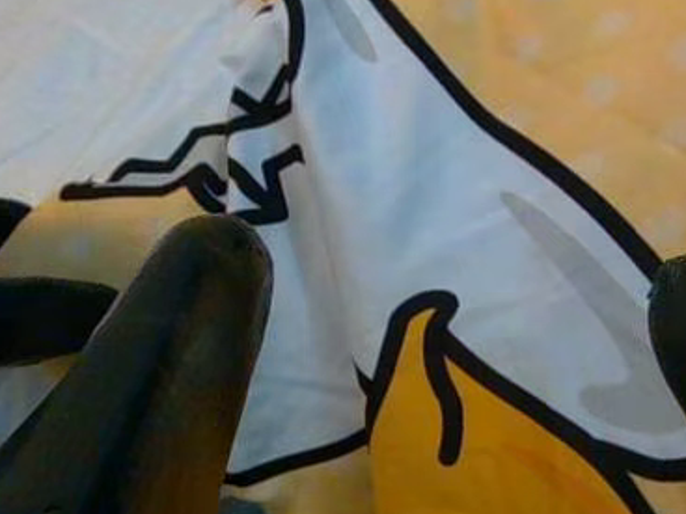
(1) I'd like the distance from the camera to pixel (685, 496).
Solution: It's 0.187 metres away.
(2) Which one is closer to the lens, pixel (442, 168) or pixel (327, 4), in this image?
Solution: The nearer one is pixel (442, 168).
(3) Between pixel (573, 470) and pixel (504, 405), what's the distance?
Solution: Close to 0.024 metres.
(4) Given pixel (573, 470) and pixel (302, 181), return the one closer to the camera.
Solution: Going with pixel (573, 470).
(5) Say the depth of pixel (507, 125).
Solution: Close to 0.227 metres.
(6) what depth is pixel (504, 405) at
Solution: About 0.208 metres from the camera.
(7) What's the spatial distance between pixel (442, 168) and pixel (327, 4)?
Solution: Estimated: 0.083 metres.
